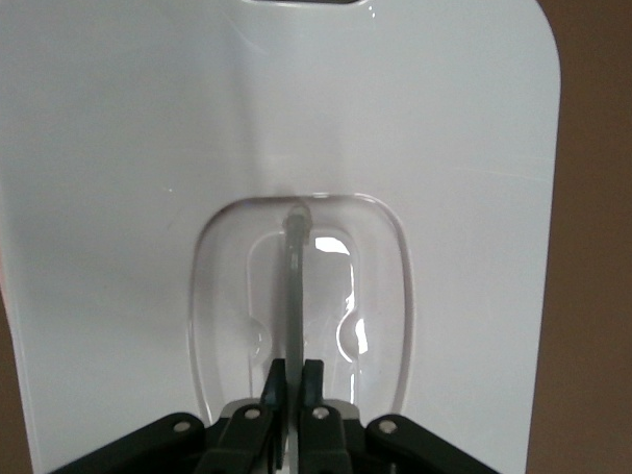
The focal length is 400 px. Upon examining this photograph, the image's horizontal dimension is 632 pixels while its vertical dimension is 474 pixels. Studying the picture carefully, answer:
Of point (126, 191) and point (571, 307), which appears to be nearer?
point (126, 191)

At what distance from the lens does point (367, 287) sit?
0.192 metres

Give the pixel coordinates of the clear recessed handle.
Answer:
(296, 304)

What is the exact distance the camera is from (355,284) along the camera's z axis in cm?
19.1

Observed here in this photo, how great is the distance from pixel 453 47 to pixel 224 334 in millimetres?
160

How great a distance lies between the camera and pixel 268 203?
17.7 cm

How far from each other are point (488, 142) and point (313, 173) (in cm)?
8.0

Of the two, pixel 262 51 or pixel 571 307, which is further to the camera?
pixel 571 307

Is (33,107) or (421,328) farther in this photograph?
(421,328)

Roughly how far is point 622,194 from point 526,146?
25.2cm

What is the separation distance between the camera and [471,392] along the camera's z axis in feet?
0.686

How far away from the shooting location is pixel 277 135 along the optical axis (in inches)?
6.55

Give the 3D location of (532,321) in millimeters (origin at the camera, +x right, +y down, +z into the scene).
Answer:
(111, 43, 203)

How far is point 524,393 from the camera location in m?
0.215

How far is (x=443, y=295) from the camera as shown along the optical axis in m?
0.197

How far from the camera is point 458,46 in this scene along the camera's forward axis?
168 millimetres

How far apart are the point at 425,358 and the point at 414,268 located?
0.048 meters

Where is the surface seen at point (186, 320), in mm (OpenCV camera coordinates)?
(-57, 37, 179)
